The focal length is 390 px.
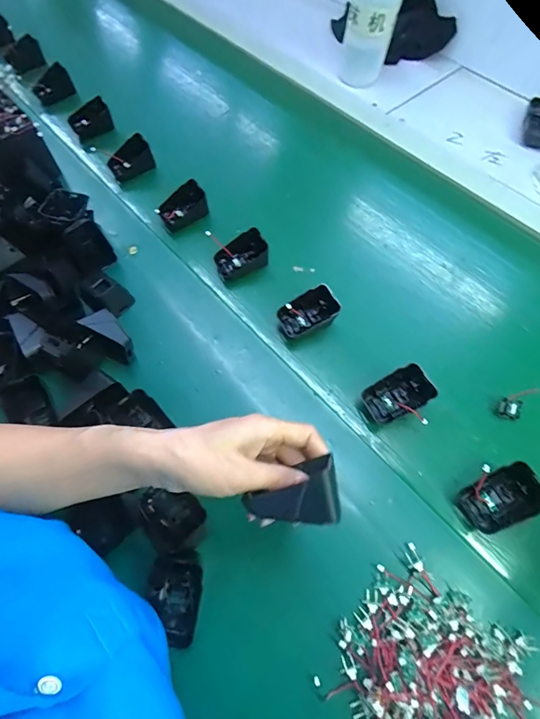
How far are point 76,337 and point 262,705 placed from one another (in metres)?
0.385

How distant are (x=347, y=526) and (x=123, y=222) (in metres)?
0.468

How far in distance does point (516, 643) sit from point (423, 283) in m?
0.374

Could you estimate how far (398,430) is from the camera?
1.448ft

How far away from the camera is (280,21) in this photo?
3.819 ft

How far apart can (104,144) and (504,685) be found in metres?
0.837

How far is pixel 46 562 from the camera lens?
0.231 metres

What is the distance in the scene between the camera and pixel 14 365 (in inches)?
16.51

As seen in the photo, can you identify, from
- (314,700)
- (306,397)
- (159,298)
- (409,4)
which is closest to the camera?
(314,700)

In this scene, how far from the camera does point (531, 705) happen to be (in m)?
0.345

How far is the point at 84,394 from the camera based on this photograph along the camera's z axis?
1.274 ft

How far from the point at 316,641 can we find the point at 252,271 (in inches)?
15.31

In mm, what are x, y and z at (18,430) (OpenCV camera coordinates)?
(-203, 56, 310)

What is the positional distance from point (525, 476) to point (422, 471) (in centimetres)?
8.8

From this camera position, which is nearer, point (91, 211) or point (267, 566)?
point (267, 566)

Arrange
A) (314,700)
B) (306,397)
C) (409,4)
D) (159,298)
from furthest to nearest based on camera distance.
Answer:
(409,4) → (159,298) → (306,397) → (314,700)

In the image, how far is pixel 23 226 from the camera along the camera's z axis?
0.463 meters

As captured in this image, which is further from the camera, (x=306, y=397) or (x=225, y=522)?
(x=306, y=397)

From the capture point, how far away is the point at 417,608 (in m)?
0.356

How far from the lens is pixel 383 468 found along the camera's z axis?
421mm

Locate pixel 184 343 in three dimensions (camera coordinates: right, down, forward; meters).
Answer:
(-0.101, -0.020, 0.455)

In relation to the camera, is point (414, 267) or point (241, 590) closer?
point (241, 590)

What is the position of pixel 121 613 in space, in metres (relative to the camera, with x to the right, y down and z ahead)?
(-0.092, 0.154, 0.249)
